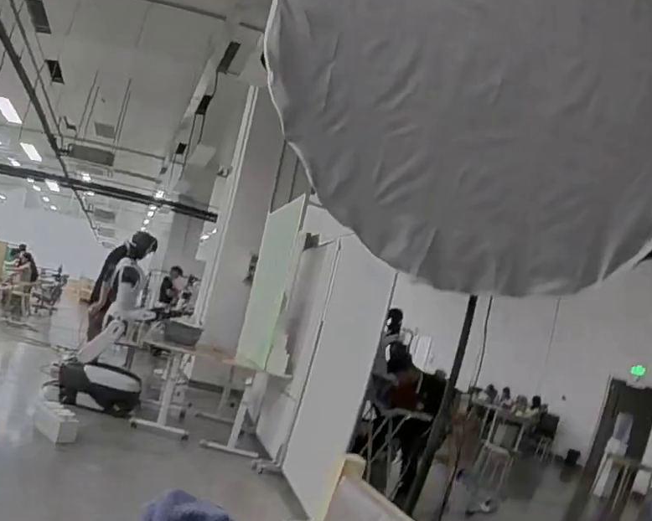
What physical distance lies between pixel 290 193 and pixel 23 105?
4395 mm

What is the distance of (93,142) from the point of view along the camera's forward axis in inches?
272.04

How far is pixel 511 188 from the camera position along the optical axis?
884 mm

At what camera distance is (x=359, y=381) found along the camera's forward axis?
2.623m

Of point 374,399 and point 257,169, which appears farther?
point 257,169

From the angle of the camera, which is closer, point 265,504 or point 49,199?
point 265,504

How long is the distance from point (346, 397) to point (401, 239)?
1.856 metres

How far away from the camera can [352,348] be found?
284.9cm

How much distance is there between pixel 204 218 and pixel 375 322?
457.3 cm

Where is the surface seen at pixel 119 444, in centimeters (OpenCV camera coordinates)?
(-137.0, 125.7, 285.0)

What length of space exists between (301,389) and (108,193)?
14.977 ft

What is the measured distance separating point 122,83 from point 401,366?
19.383ft

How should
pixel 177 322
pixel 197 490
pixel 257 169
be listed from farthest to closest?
pixel 257 169 > pixel 177 322 > pixel 197 490

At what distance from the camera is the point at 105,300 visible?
3.840m

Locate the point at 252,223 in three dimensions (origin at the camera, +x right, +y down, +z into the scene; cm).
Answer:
(-88.5, -46.2, 587.6)

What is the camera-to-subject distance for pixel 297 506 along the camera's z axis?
2809mm

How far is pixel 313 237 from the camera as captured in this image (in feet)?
14.151

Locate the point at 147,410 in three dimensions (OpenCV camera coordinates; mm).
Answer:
(-1540, 1328, 3841)

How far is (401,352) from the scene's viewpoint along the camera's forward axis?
4.319m

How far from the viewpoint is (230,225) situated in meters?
5.727

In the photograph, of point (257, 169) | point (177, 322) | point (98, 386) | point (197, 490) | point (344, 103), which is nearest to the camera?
point (344, 103)

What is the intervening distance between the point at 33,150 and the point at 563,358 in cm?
850.7

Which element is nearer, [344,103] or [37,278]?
[344,103]
